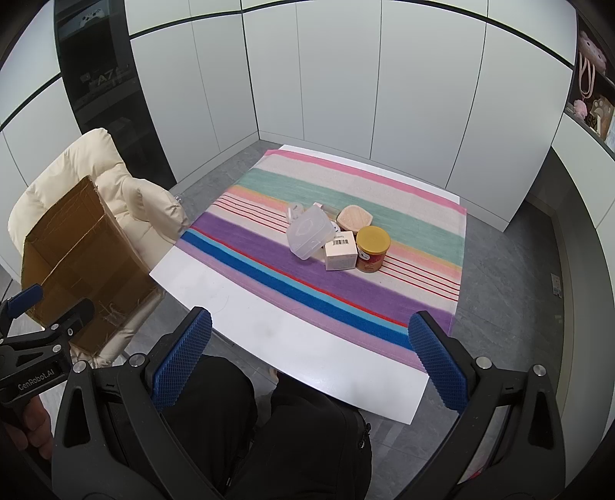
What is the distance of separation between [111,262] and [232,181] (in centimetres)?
113.9

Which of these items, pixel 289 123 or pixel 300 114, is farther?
pixel 289 123

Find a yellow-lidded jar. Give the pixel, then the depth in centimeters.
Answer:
(371, 248), 36.6 centimeters

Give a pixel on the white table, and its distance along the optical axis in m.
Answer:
[238,303], 0.380 m

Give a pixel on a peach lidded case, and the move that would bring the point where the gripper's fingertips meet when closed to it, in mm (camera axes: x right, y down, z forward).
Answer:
[354,217], offset (88, -86, 321)

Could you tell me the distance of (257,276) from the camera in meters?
0.41

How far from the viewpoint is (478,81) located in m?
0.63

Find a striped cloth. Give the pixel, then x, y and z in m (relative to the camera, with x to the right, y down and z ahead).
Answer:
(346, 292), at (0.063, 0.082, 0.388)

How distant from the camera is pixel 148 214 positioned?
532 mm

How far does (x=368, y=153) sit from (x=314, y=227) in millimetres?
1080

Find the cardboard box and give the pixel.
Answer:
(82, 265)

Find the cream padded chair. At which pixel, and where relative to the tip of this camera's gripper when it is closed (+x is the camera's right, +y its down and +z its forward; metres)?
(115, 184), offset (-0.619, -0.222, 0.425)

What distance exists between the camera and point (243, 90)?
1346mm

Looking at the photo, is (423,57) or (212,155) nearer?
(423,57)

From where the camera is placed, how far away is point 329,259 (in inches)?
15.27

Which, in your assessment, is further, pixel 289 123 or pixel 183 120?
pixel 289 123

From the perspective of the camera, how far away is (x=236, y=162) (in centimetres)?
151.6

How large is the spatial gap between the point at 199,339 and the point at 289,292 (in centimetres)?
30.4

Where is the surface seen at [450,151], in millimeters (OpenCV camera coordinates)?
(713, -457, 972)

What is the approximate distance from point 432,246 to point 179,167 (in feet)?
4.60

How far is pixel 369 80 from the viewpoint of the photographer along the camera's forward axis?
0.96 meters

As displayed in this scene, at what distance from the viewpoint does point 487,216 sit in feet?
3.44

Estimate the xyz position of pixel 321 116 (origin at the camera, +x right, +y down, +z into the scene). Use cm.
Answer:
(7.8, -75.9, 128.2)
